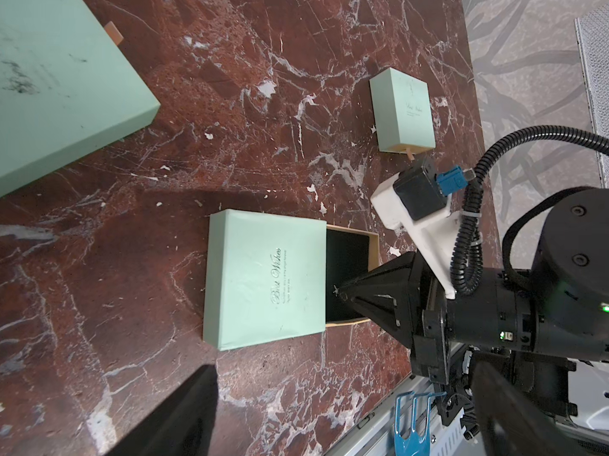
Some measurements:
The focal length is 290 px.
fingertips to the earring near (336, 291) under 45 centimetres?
yep

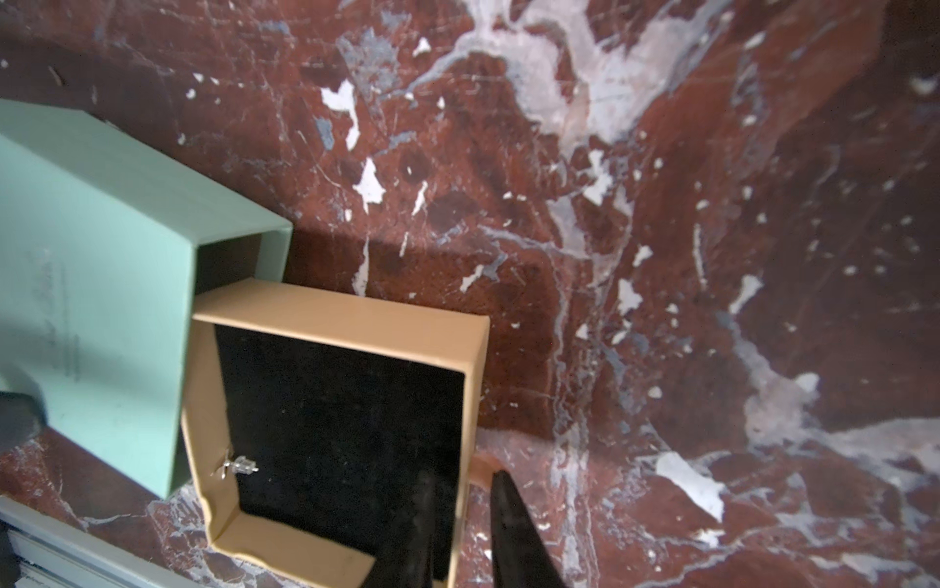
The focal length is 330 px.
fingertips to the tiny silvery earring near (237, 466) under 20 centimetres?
yep

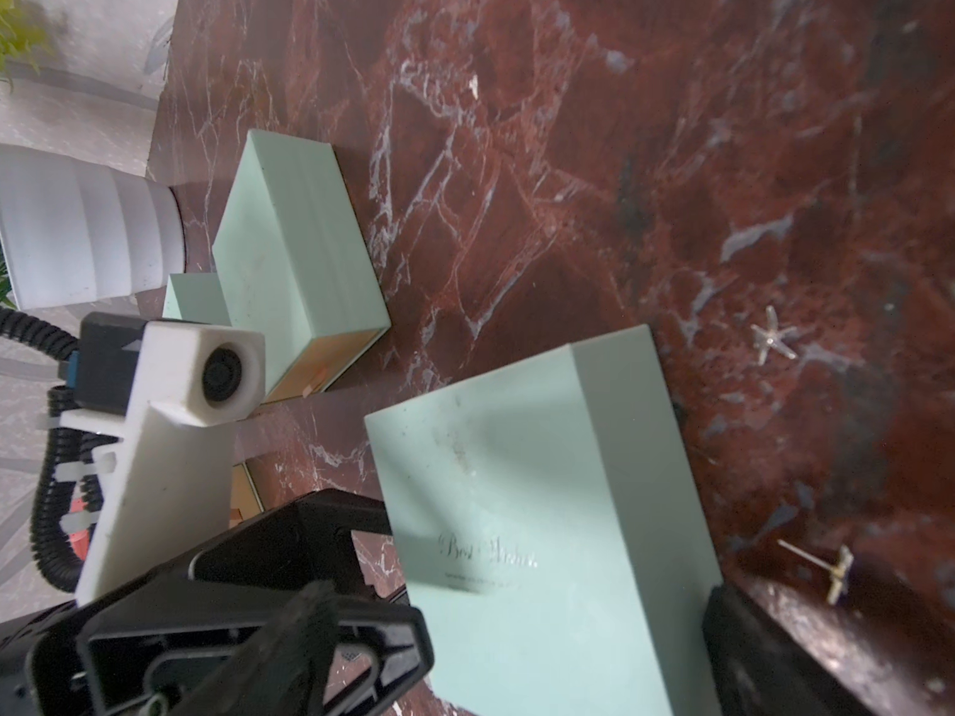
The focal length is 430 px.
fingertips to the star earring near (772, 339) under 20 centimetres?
yep

